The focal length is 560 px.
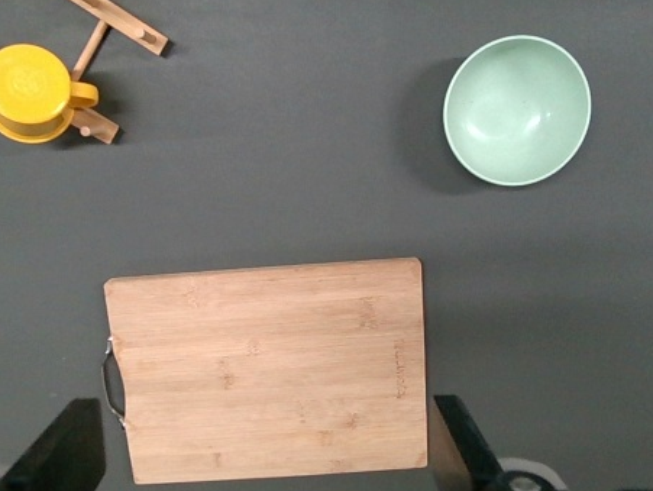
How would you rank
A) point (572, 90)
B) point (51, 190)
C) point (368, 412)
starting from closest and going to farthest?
point (572, 90) → point (51, 190) → point (368, 412)

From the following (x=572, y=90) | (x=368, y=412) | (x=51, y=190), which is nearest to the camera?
(x=572, y=90)

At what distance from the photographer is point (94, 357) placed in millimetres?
610

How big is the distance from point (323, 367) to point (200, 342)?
0.134m

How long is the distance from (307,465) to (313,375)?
109 millimetres

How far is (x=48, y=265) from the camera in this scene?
0.585m

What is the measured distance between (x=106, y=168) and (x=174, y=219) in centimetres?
8.6

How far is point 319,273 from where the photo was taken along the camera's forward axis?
0.582 meters

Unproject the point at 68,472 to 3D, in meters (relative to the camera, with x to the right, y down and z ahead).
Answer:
(-0.060, 0.053, 0.129)

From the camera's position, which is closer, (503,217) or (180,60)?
(180,60)

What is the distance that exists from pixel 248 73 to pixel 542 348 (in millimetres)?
429

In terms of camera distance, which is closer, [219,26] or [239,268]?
[219,26]

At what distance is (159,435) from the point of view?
622mm

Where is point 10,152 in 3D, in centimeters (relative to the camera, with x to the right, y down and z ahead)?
(-32.5, -9.5, 55.7)

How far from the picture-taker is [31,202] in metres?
0.569

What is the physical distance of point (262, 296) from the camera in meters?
0.586

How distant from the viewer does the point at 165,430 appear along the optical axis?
2.035ft

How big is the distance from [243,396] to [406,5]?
43.7 cm

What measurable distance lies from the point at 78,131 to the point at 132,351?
0.237m

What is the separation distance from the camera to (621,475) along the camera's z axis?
0.664 metres

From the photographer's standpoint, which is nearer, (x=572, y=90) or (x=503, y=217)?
(x=572, y=90)

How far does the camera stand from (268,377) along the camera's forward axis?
0.607 m

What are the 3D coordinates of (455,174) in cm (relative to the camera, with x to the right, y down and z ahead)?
(13.1, -7.3, 57.8)
